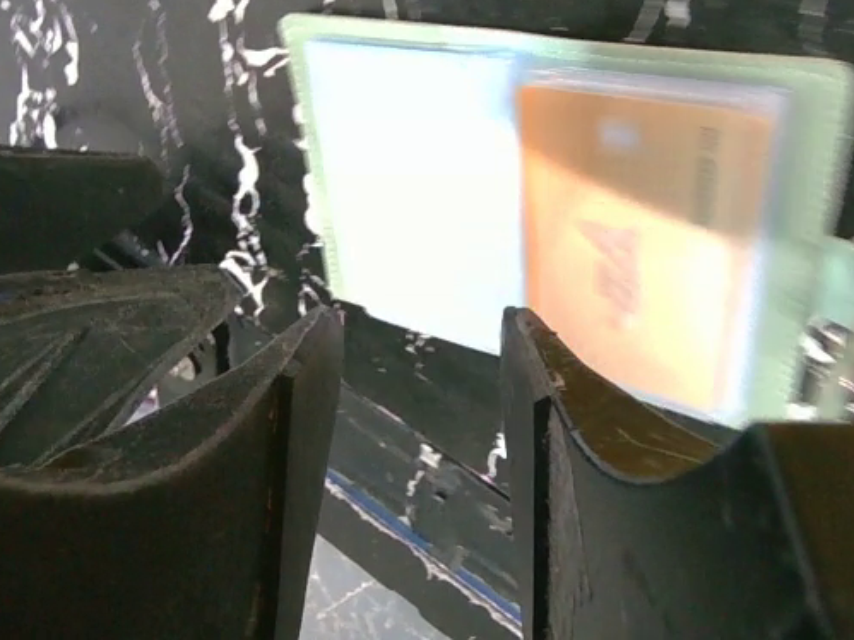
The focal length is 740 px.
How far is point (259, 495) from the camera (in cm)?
8.7
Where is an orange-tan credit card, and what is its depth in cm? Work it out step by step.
Location: (642, 165)
Endpoints: (526, 233), (752, 263)
Size in pixels = sqrt((752 - 526)^2 + (263 - 233)^2) = 228 px
True size: about 5.9 cm
Depth = focal length * true size / size in pixels = 740 * 5.9 / 228 = 19.1 cm
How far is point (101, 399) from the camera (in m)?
0.16
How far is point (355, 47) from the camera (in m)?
0.22
